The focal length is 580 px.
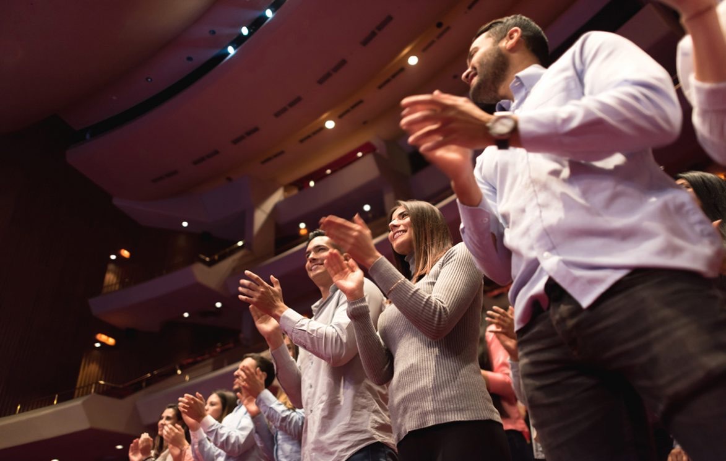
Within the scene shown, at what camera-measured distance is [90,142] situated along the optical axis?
51.0 ft

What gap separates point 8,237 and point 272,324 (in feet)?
47.9

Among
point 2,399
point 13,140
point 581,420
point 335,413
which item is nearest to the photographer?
point 581,420

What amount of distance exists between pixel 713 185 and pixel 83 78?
1597 centimetres

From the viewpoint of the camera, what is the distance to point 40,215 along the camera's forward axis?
15586 mm

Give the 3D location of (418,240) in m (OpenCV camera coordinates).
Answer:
(0.21, 0.04, 2.24)

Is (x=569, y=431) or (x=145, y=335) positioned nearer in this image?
(x=569, y=431)

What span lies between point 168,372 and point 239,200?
5.22 meters

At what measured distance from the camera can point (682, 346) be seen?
39.1 inches

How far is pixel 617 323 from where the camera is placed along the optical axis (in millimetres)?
1070

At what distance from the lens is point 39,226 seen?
1540cm

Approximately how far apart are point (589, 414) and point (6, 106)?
1729cm

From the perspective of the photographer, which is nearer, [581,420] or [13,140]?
[581,420]

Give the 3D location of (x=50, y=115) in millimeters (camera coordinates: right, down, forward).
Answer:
(-8947, -3295, 16656)

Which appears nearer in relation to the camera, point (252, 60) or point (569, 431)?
point (569, 431)

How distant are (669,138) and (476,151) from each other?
437 inches

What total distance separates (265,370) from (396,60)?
11302 millimetres

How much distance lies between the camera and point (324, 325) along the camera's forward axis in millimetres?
2271

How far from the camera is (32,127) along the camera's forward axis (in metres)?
16.6

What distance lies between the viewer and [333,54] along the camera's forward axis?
43.9ft

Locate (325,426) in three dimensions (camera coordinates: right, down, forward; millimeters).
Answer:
(-142, 734, 2184)

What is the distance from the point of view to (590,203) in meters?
1.19

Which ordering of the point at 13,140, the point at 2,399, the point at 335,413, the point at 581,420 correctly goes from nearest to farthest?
the point at 581,420 < the point at 335,413 < the point at 2,399 < the point at 13,140
